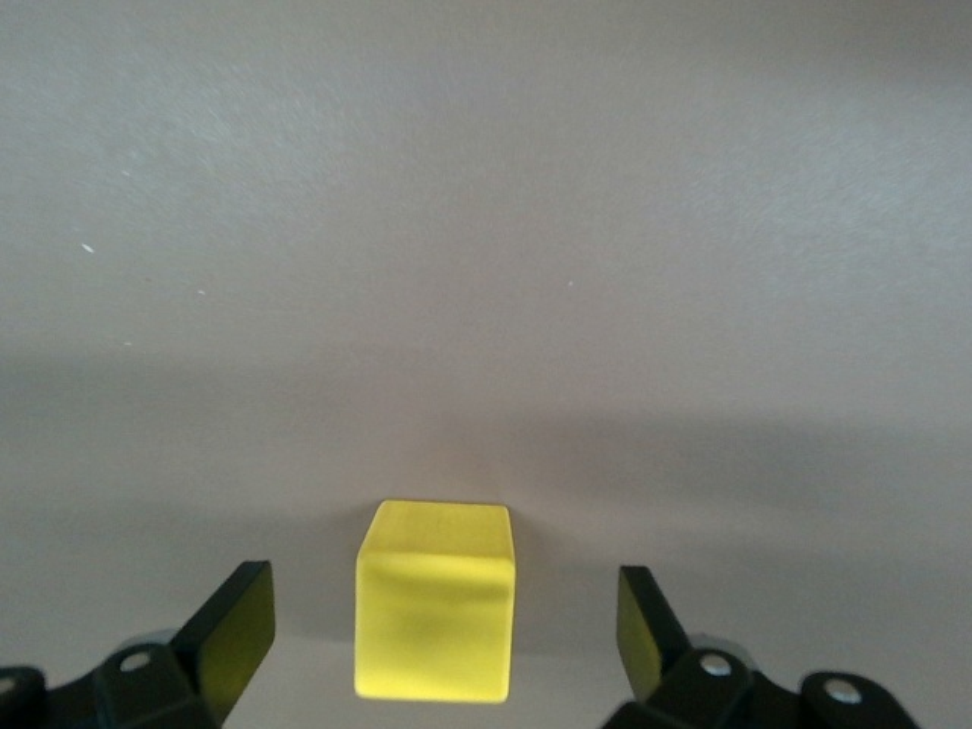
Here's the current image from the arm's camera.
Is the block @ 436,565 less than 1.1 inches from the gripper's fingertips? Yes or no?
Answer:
Yes
